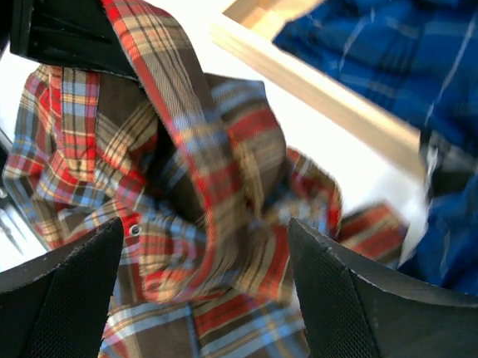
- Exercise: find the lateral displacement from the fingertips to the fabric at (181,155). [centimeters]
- left by 1.3 centimeters
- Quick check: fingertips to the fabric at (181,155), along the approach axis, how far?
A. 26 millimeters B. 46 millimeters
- B
